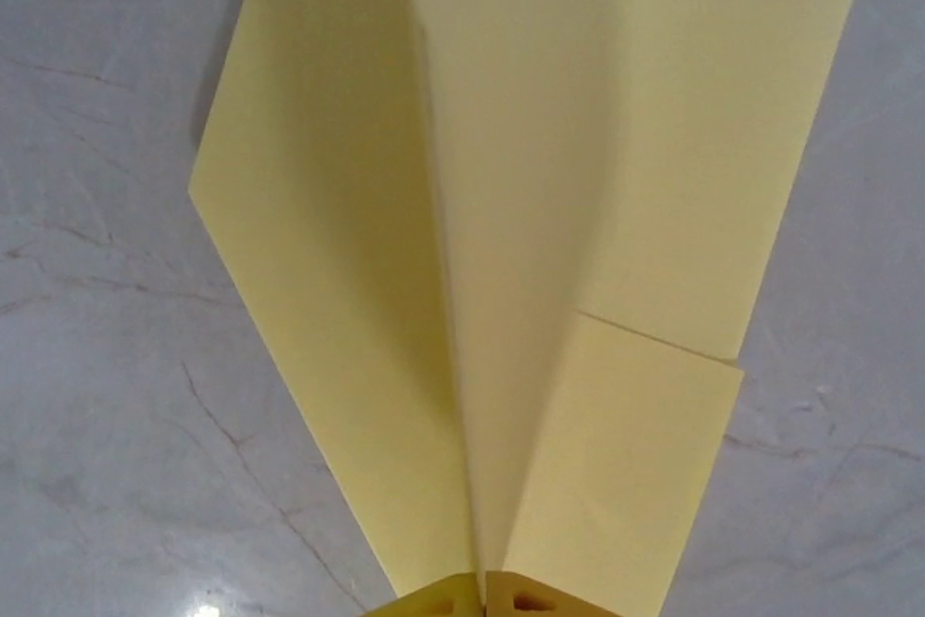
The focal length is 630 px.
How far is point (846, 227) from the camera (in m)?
0.103
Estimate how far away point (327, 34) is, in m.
0.102
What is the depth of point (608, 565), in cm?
10.4
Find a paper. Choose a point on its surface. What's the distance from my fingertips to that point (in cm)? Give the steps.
Where the fingertips would meet: pixel (484, 609), depth: about 9.3 cm
Paper: pixel (490, 208), depth: about 10.2 cm
Ahead = object depth - fingertip depth = 10.2 - 9.3 = 0.9 cm
Right of the fingertips: about 0.1 cm
Down from the fingertips: about -6.2 cm
Distance = sqrt(ahead^2 + right^2 + down^2) = sqrt(0.9^2 + 0.1^2 + (-6.2)^2) = 6.3 cm
